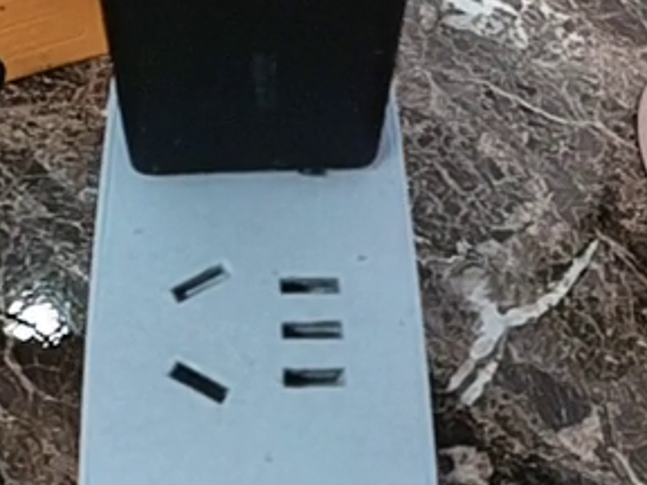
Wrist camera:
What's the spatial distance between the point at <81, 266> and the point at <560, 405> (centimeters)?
Just about 13.6 centimeters.
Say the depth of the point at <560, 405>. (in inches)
Roughly 8.0 inches from the viewpoint.
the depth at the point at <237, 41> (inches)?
Somewhere near 3.4 inches.
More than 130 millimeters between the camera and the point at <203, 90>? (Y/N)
N
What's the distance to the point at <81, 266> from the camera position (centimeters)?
Around 20.1 centimeters.
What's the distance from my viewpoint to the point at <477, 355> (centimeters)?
Estimated at 20.5 centimeters.
